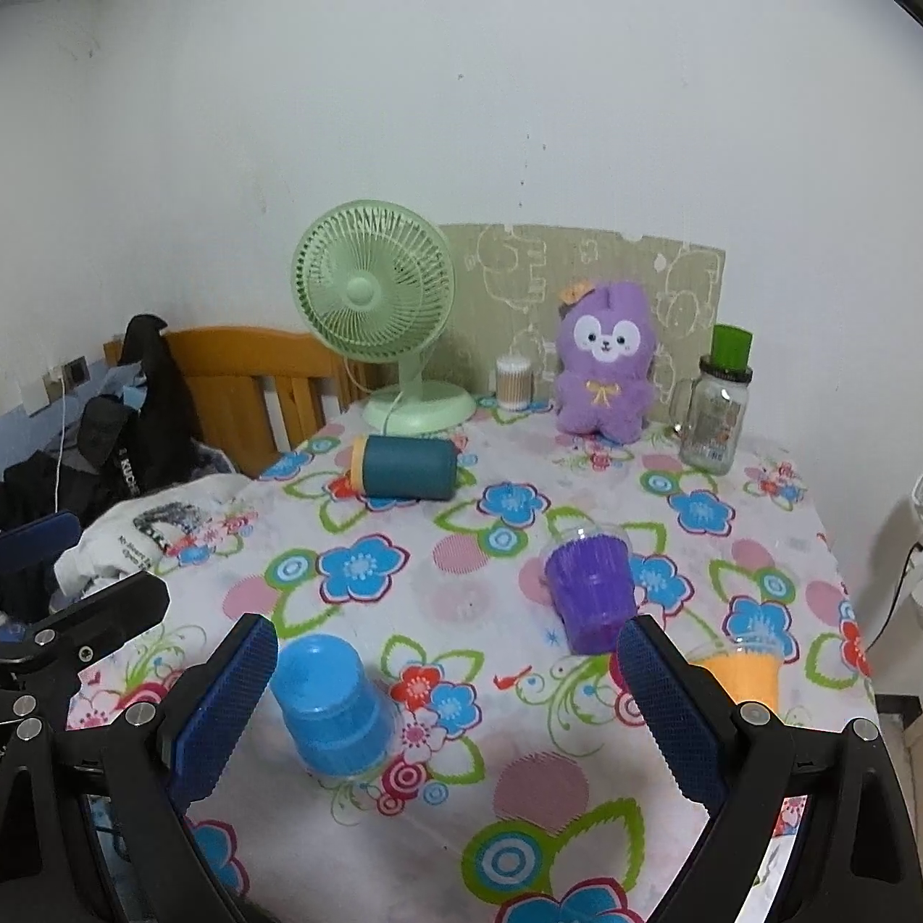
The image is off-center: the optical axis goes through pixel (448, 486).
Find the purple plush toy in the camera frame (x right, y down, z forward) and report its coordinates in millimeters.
209, -139, 553
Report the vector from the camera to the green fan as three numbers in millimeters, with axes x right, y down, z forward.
-88, -270, 470
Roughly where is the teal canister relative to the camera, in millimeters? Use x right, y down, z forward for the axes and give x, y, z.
-63, -32, 470
